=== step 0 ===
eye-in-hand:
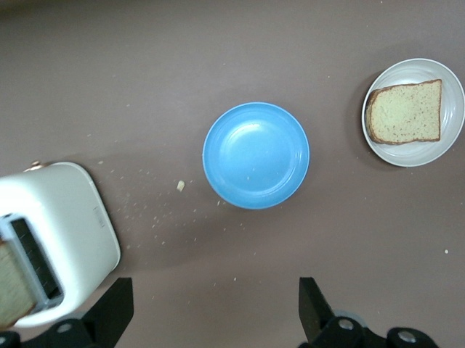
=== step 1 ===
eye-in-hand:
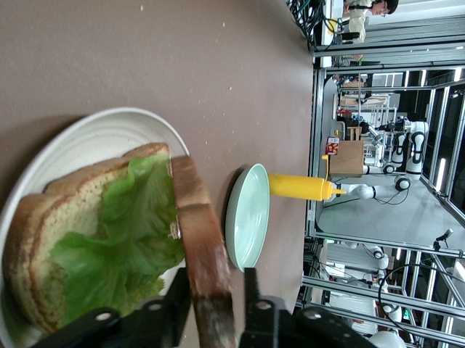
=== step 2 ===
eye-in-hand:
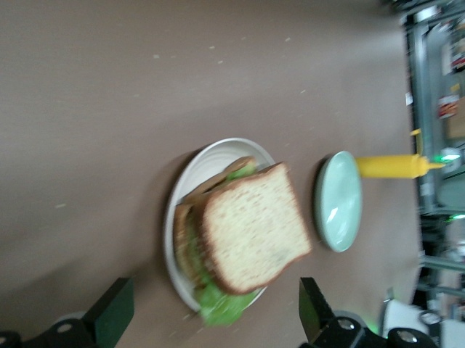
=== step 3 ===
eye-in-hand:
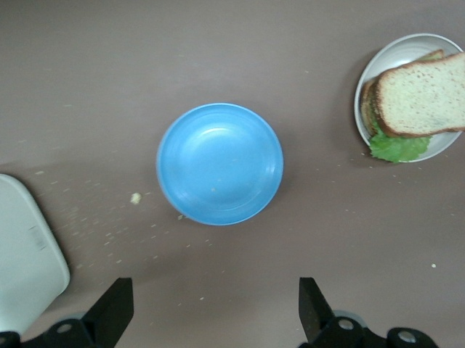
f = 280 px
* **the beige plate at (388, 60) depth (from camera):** 44.3 cm.
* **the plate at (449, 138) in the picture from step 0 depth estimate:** 53.3 cm.
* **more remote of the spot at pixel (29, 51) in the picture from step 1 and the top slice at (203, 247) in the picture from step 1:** The spot at pixel (29, 51) in the picture from step 1.
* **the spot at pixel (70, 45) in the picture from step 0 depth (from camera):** 49.9 cm.
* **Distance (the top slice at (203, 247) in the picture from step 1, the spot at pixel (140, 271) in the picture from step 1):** 9.4 cm.
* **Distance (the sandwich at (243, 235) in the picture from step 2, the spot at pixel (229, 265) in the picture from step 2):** 3.1 cm.
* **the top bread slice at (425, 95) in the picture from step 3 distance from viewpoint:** 43.6 cm.
